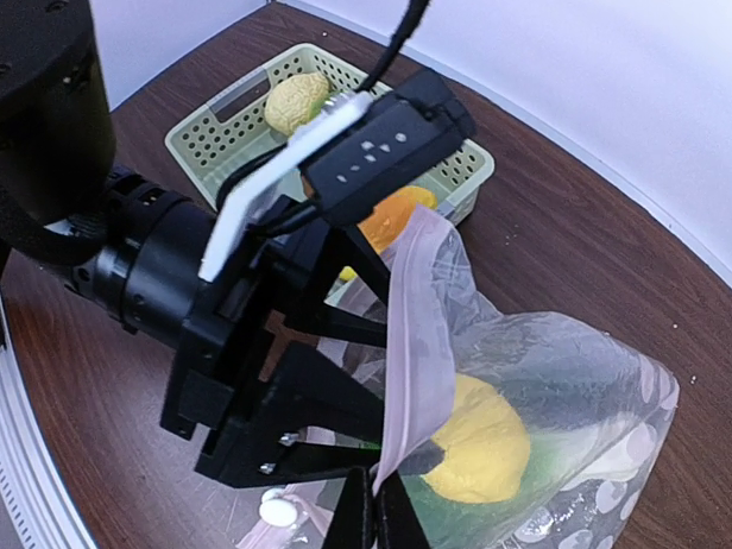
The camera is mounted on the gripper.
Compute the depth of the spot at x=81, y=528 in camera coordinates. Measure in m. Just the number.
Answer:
0.308
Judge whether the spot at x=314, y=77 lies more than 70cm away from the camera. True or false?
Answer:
False.
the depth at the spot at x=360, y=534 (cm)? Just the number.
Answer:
6.5
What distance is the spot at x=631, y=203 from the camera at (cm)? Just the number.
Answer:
38.6
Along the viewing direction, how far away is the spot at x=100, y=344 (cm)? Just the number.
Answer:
39.6
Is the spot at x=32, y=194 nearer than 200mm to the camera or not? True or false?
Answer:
True.
